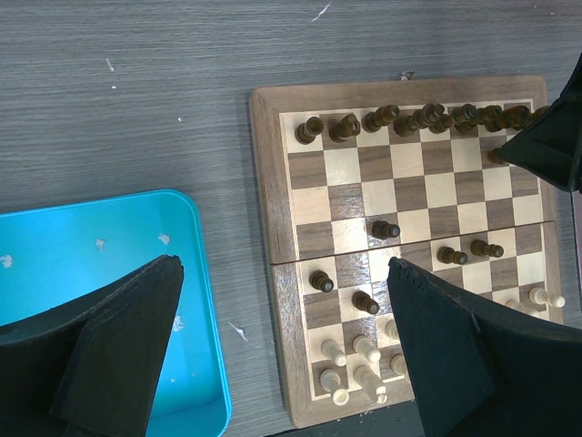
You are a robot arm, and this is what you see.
(1) What's the lateral misalignment of the board square at (x=346, y=199) relative to the jaws, in metres?
Solution: Close to 0.051 m right.
(2) Where does the blue tray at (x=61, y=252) sit laterally compared with the fingertips, in metres?
Solution: 0.176 m left, more or less.
(3) Distance, please: fingertips to the dark brown pawn at (x=362, y=300). Measure in metres.
Solution: I'd put it at 0.171 m.
(4) How far does the arm still need to advance before the fingertips are even with the board square at (x=346, y=199), in metres?
Solution: 0.125 m.
(5) remaining fingertip advance to the blue tray, in metres?
Solution: Around 0.077 m forward.
